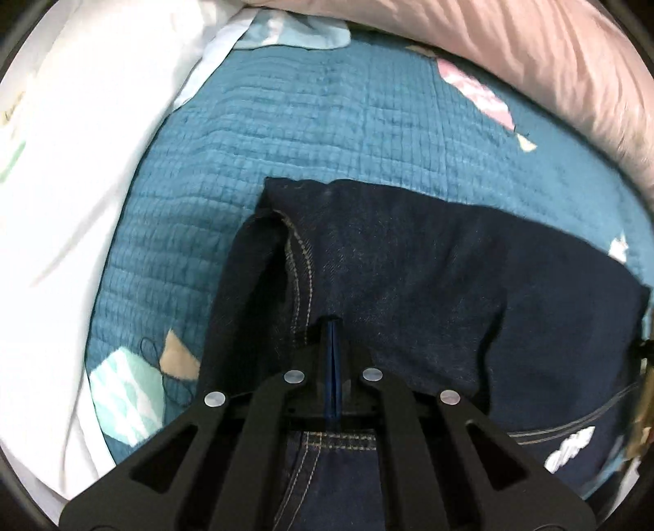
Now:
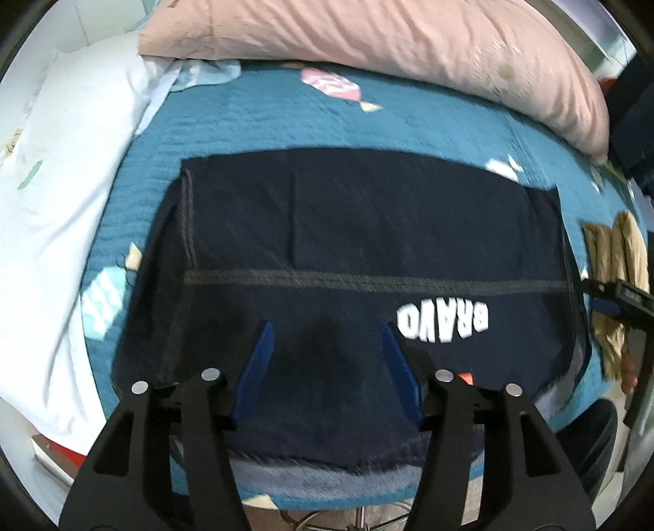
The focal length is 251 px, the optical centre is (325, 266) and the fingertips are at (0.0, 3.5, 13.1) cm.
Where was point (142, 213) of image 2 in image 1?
[184, 270]
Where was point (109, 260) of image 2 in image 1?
[128, 337]
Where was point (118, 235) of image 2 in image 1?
[140, 297]
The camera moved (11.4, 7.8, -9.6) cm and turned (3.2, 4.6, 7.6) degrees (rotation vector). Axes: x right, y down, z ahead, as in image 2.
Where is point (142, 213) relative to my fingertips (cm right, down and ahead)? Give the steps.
Match in image 1: (184, 270)
Lens distortion: too large to triangulate
Estimated depth ≈ 22.1 cm
Right of the camera ≈ -20.4 cm
Down from the camera ≈ -5.9 cm
From the fingertips = (right, down, depth) - fingertips = (-20.4, -5.9, 22.1) - (0.0, 3.5, 13.1) = (-20.4, -9.4, 9.0) cm
Between the fingers? no
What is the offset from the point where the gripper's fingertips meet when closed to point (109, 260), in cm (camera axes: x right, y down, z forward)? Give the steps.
Match in image 1: (128, 337)
Lens distortion: too large to triangulate
Estimated depth ≈ 20.6 cm
Right of the camera ≈ -24.4 cm
Down from the camera ≈ -0.7 cm
From the fingertips = (right, down, depth) - fingertips = (-24.4, -0.7, 20.6) - (0.0, 3.5, 13.1) = (-24.4, -4.2, 7.5) cm
Between the fingers? no
